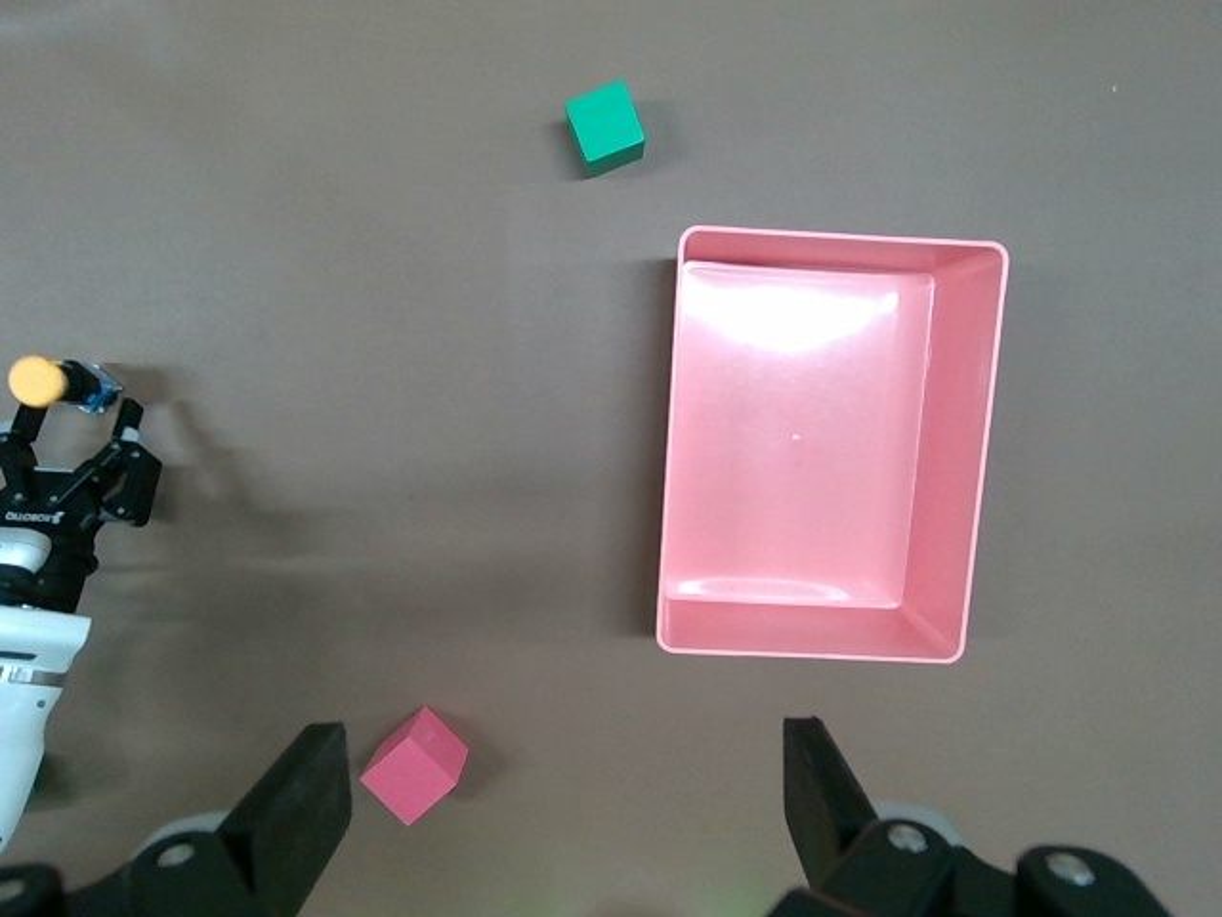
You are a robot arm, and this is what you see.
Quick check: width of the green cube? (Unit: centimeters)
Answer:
5.1
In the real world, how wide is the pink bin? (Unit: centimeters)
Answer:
25.0
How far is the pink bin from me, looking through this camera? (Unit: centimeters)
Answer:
63.9
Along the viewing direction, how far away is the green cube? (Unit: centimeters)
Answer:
56.6
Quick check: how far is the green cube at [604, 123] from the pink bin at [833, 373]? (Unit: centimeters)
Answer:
27.9
